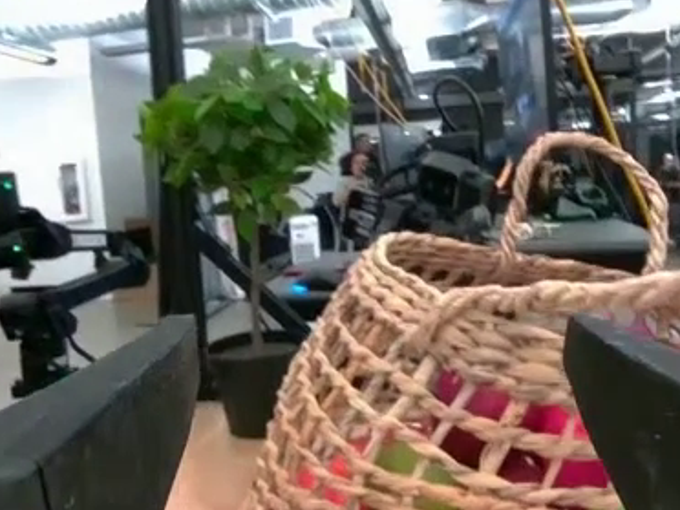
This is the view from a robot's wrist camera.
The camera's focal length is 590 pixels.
Prompt: Compared with point 428,181, is point 79,85 farther from the camera? Yes or no?
Response: yes

Prompt: please estimate depth for point 50,134
Response: 523.2 centimeters

Prompt: How far do you reckon point 529,61 is from point 255,185?
Response: 70.2 centimeters

Prompt: how far is it point 79,85 to point 123,178
Response: 92.5 centimeters

Prompt: Quick sanity check: point 529,61 more than 200 centimeters out from the camera? Yes or no?
Response: no

Prompt: Point 245,382: less than 100 centimeters from camera? Yes or no?
Response: yes

Prompt: Depth estimate for point 123,178, please.
Response: 553.7 centimeters

Prompt: Measure how far point 428,181 and point 50,134 are from each other.
Response: 546.2 centimeters

